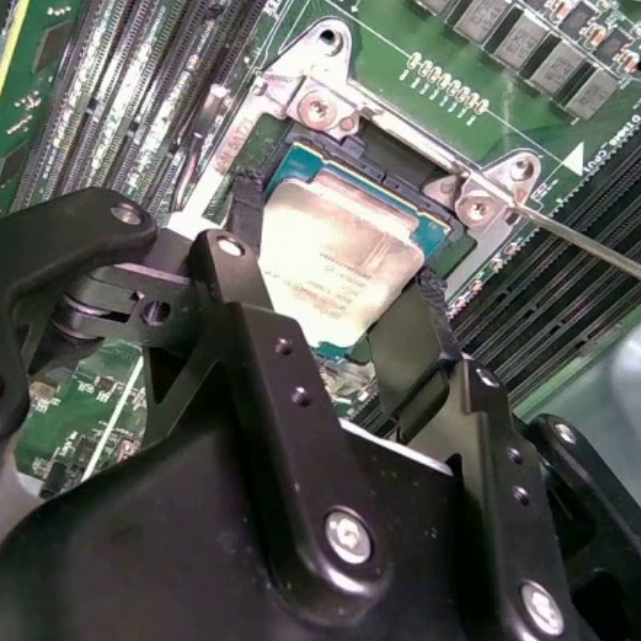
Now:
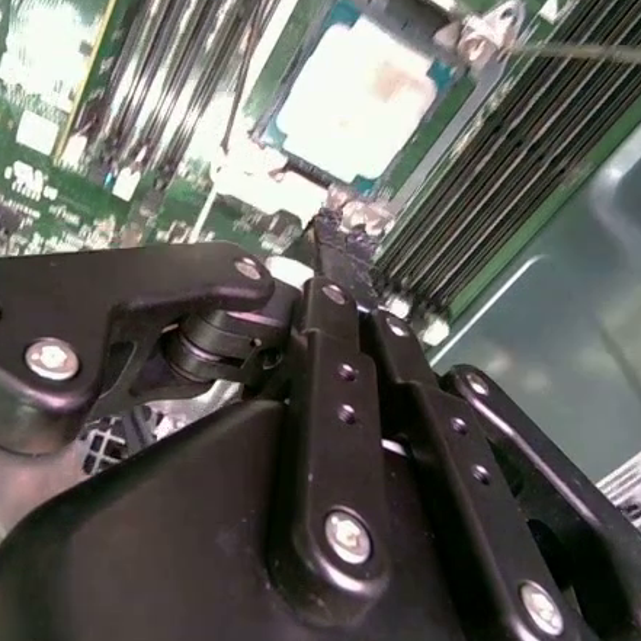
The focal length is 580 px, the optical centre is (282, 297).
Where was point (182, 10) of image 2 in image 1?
[94, 145]
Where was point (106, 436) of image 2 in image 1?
hidden
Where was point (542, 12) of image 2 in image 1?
[565, 165]
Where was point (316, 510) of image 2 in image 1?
on the gripper
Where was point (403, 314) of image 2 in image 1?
hidden
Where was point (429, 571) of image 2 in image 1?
on the gripper
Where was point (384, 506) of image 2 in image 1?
on the gripper
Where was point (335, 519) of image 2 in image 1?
on the gripper
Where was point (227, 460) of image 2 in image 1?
on the gripper
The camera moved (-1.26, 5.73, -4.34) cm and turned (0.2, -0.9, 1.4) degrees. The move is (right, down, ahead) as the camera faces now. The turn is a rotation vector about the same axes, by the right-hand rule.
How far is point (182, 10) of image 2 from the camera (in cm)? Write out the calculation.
Same point in image 1: (94, 145)
Lens distortion: small
With the camera's turn undone = (94, 145) rotated by (-0.2, 0.9, -1.4) degrees = (101, 152)
Parallax in y = 152 − 10 = 142 px
Pixels from centre = 152 − 297 = -145 px
Depth = (focal length × move down − pixels from centre × move ahead) / parallax = (580 × 5.73 − (-145) × (-4.34)) / 142 = (3323.4 − 629.3) / 142 = 2694.1 / 142 = 19.0 cm
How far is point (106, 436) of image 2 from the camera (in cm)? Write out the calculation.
Same point in image 1: hidden, so can't triangulate
Depth by eye ≈ 29.2 cm
